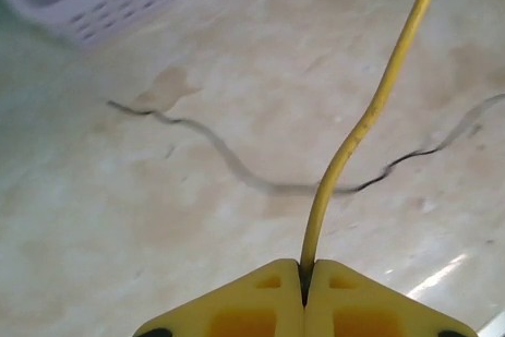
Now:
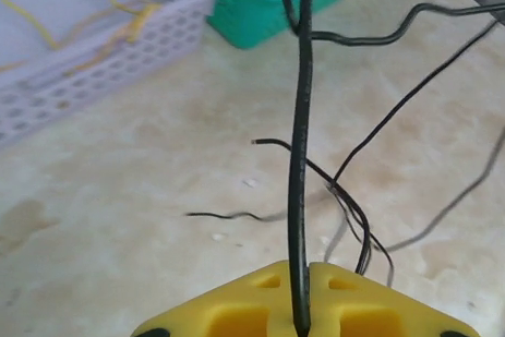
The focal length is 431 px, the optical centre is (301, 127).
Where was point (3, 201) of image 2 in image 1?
[154, 64]
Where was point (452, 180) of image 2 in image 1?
out of view
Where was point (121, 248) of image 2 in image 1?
[254, 119]
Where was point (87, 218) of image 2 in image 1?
[225, 88]
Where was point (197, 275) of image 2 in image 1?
[318, 151]
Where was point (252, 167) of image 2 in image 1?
[374, 53]
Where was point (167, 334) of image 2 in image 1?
on the gripper
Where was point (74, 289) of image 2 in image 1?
[216, 150]
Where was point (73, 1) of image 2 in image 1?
out of view
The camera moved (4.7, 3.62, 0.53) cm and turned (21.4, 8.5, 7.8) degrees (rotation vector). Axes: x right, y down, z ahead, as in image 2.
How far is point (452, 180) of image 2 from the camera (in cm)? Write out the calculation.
Match in image 1: out of view, so can't triangulate
Depth ≈ 40.3 cm
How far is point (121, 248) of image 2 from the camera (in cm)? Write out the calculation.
Match in image 1: (254, 119)
Lens distortion: small
Without the rotation = (254, 119) rotated by (-21.4, -8.5, -7.8) degrees = (192, 301)
Parallax in x = 192 - 121 = 71 px
Pixels from centre = 192 - 301 = -109 px
Depth = (focal length · move right - pixels from centre · move ahead) / parallax = (431 · 4.7 - (-109) · 0.53) / 71 = (2025.7 - (-57.77)) / 71 = 2083.47 / 71 = 29.3 cm
